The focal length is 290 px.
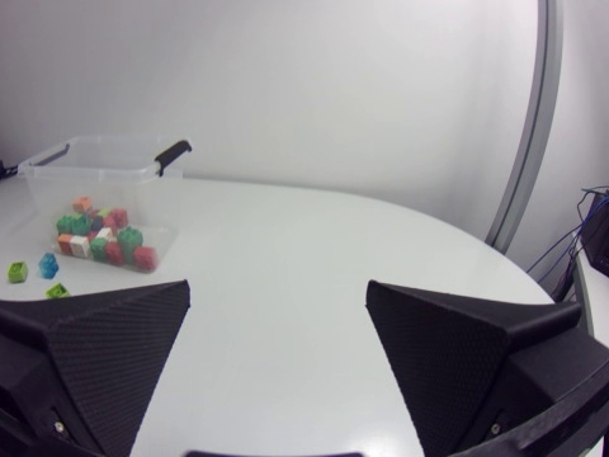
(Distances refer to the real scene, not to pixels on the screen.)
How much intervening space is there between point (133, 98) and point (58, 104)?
0.31m

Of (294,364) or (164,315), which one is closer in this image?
(164,315)

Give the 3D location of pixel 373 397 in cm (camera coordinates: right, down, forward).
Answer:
(8.2, 19.3, 28.2)

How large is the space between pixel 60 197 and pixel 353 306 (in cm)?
47.7

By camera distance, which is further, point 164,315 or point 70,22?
point 70,22

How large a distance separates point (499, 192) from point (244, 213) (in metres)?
0.82

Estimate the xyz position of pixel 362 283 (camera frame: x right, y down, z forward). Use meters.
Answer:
(0.095, 0.090, 0.460)

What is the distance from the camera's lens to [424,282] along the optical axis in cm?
47.7

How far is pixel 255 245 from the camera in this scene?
51.6 cm

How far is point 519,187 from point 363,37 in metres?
0.52

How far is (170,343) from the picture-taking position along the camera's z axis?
0.08 metres

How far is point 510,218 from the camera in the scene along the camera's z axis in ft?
1.88

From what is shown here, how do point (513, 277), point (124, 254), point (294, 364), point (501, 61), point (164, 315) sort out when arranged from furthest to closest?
point (501, 61) > point (513, 277) > point (124, 254) > point (294, 364) > point (164, 315)

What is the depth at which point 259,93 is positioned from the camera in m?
0.65

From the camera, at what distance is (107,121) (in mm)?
651

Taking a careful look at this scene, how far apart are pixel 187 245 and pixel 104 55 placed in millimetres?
618

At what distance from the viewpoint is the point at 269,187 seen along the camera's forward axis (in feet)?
2.45

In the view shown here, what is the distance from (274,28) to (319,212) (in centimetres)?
46.1

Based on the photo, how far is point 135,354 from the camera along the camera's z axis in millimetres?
61

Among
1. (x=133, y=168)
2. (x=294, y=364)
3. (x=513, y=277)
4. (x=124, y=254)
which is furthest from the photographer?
(x=513, y=277)

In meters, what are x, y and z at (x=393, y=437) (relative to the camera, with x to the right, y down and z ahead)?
(0.099, 0.222, 0.237)

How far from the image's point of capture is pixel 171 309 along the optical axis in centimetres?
8.5
